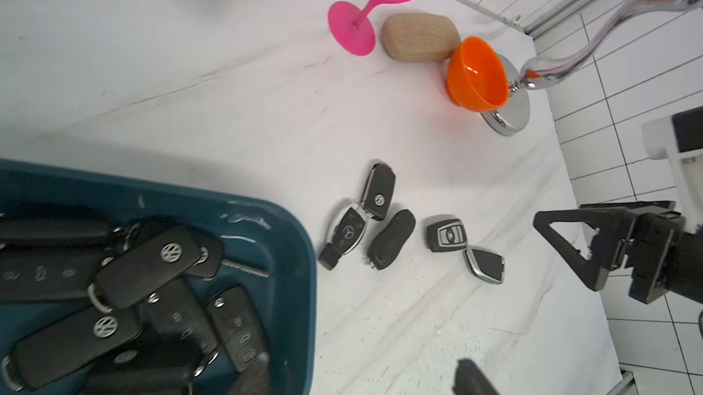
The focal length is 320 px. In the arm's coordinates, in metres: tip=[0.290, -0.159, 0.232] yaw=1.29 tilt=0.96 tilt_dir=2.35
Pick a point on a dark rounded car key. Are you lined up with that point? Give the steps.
Dark rounded car key: pixel (26, 274)
Spot straight below the gripper: (209, 333)
Offset right in the picture ≈ -0.110 m
Offset up in the picture ≈ 0.036 m
Picture right, in the arm's axes = (cos(yaw), sin(yaw)) = (cos(1.29), sin(1.29)) = (0.277, 0.961)
Picture up, in the arm's axes = (-sin(yaw), cos(yaw)) = (-0.961, 0.277)
Move = offset right * picture right + offset up * picture up = -0.110 * (0.277, 0.961) + 0.036 * (-0.961, 0.277) = (-0.065, -0.096) m
Target = tip + move = (0.290, -0.159) + (-0.065, -0.096) = (0.225, -0.255) m
Length of the move = sqrt((-0.065)^2 + (-0.096)^2) = 0.116 m
Lined up (within 0.02 m)? 0.116 >= 0.02, so no
